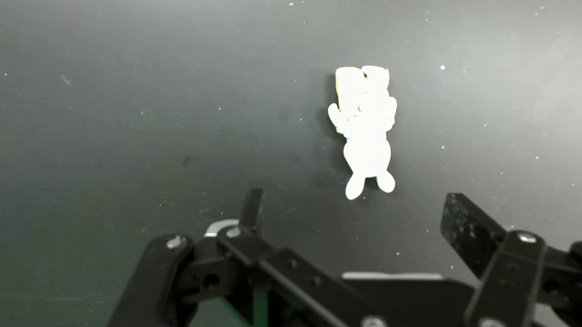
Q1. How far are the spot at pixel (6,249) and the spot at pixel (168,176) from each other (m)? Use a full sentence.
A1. The estimated distance from the spot at pixel (168,176) to the spot at pixel (6,249) is 0.178m.

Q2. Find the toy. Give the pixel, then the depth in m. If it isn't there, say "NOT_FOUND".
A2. (367,136), 0.238m

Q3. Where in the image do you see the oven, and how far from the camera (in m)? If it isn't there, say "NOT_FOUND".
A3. NOT_FOUND

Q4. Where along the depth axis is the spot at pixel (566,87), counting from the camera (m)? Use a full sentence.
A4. The range from the camera to the spot at pixel (566,87) is 0.245m.

